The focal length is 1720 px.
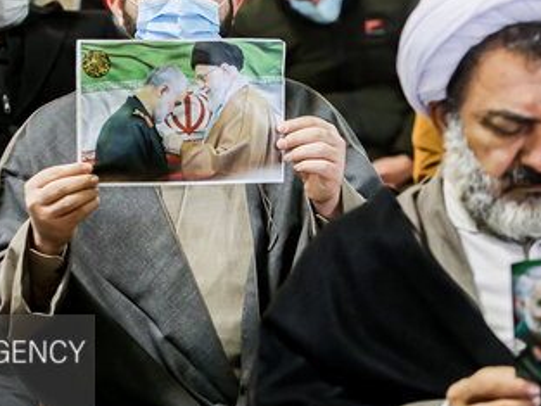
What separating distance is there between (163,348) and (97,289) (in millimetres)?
162

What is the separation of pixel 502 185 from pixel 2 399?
1411 mm

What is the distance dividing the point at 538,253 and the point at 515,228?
0.21 ft

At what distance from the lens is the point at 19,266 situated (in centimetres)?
296

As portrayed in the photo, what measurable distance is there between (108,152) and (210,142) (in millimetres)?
169

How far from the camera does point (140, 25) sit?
327 cm

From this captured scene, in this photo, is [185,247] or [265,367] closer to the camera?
[265,367]

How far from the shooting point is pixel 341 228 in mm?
2598

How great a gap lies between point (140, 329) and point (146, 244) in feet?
0.51

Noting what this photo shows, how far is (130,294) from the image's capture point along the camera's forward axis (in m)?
3.16

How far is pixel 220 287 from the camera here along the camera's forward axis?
124 inches

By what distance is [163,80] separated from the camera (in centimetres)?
282

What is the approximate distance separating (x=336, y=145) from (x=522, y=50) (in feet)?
1.61

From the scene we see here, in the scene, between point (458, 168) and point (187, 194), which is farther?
point (187, 194)

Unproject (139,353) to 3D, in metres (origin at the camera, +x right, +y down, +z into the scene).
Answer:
(-0.24, 0.27, 3.15)

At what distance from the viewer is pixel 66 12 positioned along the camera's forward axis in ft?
13.4

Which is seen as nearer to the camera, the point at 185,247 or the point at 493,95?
the point at 493,95

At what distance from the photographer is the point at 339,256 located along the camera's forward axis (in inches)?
101

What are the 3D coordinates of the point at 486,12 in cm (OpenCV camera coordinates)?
(32, -28, 253)

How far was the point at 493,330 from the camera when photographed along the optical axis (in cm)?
254

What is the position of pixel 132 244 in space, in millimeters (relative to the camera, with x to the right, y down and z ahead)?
(-255, 76, 3170)
